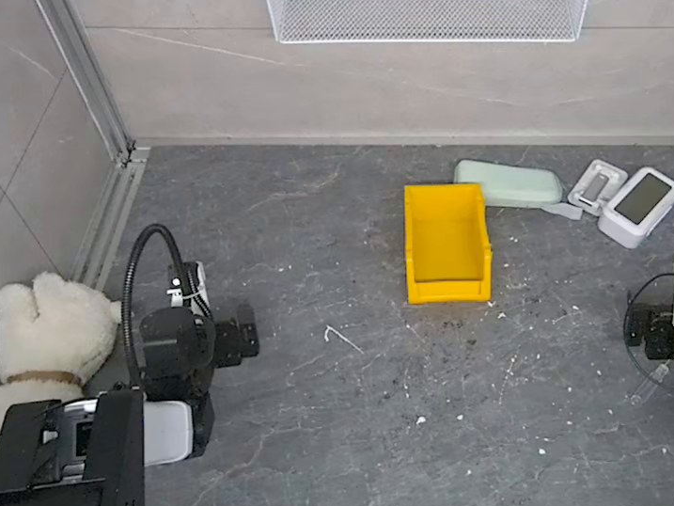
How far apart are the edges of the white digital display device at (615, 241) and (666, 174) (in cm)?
15.6
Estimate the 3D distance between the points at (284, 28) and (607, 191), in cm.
58.1
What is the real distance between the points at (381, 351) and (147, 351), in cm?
35.0
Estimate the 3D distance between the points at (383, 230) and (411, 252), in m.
0.130
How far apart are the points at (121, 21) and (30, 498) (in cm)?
81.5
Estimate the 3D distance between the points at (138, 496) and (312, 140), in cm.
83.2
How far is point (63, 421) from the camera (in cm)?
52.0
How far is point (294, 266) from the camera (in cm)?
107.0
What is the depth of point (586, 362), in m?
0.964
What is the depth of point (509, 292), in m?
1.037
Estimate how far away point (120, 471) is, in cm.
46.9
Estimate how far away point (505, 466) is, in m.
0.871
